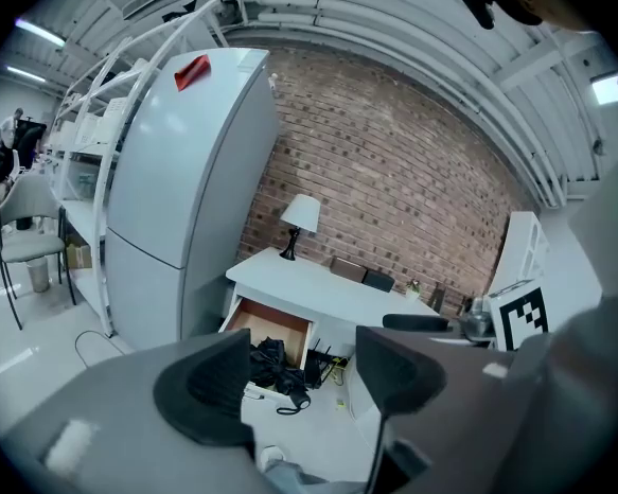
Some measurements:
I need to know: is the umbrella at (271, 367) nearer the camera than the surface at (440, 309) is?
Yes
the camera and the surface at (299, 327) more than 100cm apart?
No
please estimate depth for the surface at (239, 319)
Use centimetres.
59.0cm
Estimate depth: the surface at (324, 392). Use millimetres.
828mm
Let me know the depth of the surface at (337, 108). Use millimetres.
937mm
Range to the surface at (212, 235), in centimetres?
63.1cm
